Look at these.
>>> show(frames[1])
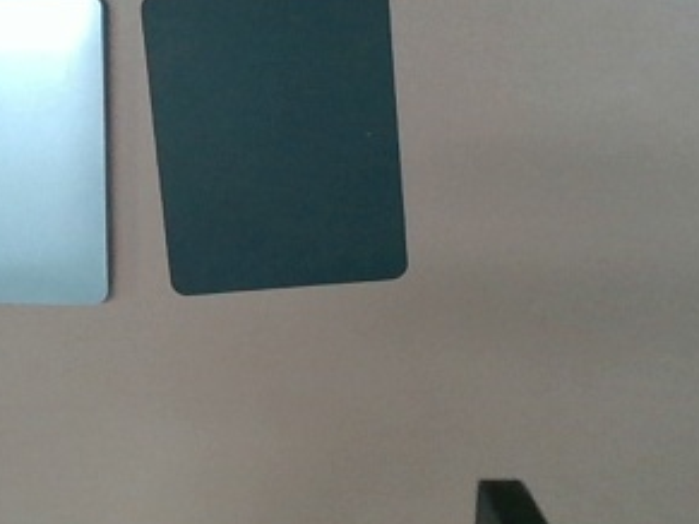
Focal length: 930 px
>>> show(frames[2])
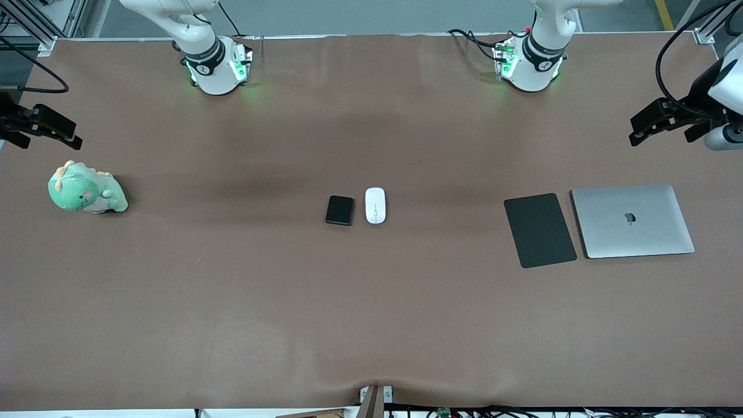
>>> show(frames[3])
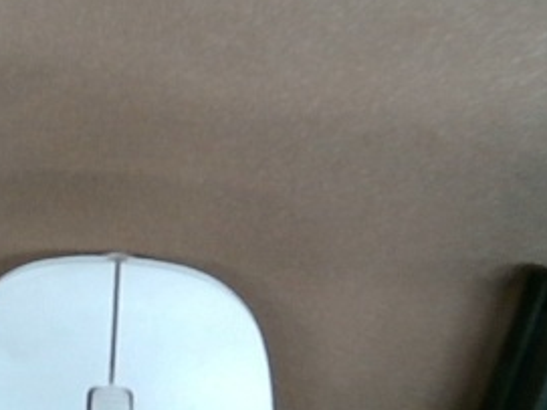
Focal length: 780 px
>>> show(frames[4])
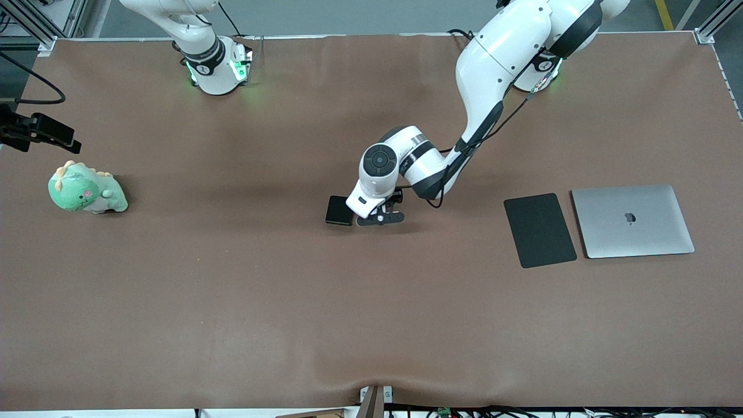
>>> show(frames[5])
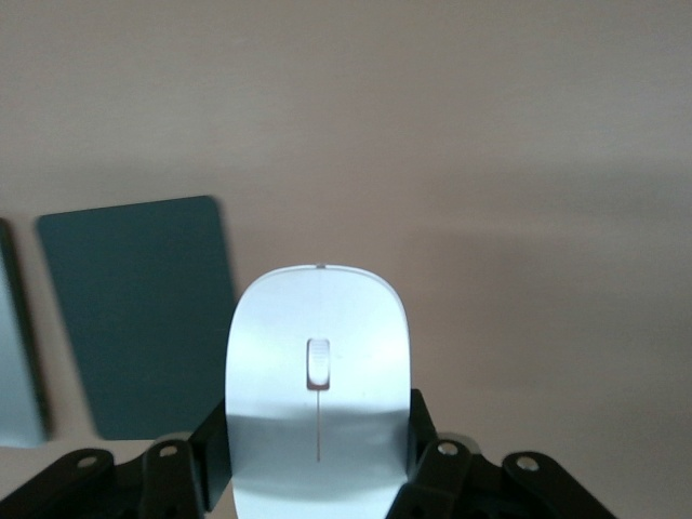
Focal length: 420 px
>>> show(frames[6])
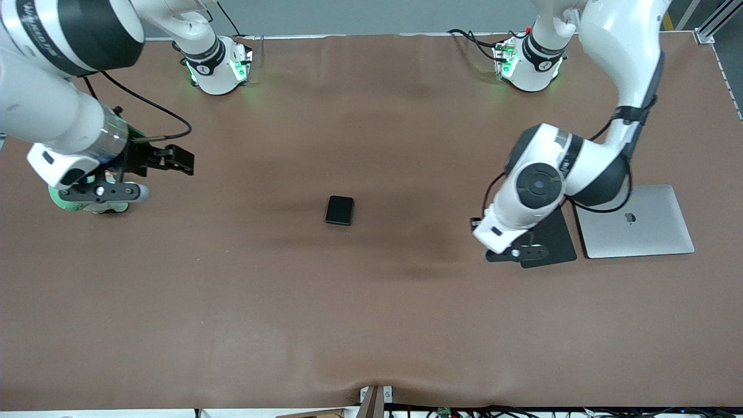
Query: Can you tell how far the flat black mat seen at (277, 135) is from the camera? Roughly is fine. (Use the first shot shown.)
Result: 0.62 meters
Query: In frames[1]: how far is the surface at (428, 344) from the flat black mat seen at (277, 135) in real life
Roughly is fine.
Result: 0.18 meters
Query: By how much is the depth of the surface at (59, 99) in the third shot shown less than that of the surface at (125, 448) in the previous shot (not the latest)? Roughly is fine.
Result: 0.25 meters
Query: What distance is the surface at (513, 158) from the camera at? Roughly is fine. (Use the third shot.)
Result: 0.15 meters
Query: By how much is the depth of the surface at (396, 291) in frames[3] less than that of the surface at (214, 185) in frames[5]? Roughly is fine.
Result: 0.16 meters
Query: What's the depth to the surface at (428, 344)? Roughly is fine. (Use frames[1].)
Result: 0.67 meters
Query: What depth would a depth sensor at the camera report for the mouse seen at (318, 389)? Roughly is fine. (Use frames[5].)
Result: 0.12 meters
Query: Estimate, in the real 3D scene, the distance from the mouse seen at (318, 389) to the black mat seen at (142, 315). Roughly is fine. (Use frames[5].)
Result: 0.27 meters
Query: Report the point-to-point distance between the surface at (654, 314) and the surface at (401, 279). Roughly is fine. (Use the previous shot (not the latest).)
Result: 0.18 meters
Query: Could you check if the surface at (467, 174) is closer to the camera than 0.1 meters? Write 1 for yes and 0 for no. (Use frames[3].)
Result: 0
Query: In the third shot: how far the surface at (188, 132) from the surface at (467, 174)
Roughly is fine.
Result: 0.05 meters
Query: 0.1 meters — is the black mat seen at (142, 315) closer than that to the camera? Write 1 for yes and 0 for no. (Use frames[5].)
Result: 0
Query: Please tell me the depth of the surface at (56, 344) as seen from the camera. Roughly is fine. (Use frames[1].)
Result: 0.65 meters
